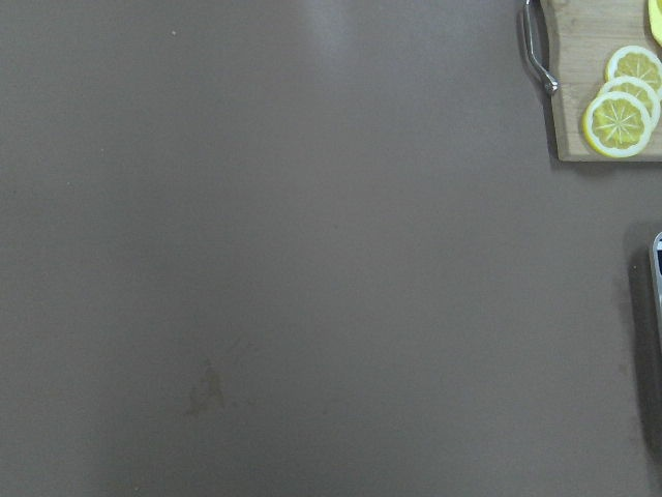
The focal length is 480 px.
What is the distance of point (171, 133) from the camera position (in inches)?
15.43

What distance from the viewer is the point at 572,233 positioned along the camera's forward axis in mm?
416

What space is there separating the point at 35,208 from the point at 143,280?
0.10 meters

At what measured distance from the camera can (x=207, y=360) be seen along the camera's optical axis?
368mm

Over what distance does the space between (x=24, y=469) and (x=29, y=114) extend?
270mm

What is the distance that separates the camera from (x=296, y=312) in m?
0.38

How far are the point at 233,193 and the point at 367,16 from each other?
0.20 metres

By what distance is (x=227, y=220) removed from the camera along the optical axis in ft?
1.27

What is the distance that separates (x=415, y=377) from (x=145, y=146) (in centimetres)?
28.5

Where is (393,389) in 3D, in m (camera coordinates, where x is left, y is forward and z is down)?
(-0.049, 0.379, 0.109)

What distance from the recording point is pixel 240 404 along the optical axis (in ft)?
1.20

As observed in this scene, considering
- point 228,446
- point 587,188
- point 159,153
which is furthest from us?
point 587,188

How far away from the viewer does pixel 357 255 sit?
1.289 feet

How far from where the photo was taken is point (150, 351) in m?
0.36

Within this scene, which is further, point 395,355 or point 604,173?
point 604,173

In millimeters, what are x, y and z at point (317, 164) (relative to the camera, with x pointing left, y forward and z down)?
(12, 401, -73)

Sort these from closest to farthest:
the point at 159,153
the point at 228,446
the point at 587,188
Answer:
the point at 228,446 < the point at 159,153 < the point at 587,188

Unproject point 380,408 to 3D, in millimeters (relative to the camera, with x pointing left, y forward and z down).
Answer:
(-38, 376, 123)

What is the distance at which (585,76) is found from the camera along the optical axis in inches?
16.51

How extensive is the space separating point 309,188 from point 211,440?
0.21 meters

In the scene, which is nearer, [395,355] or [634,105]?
[395,355]

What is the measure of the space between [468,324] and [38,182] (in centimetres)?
35.9
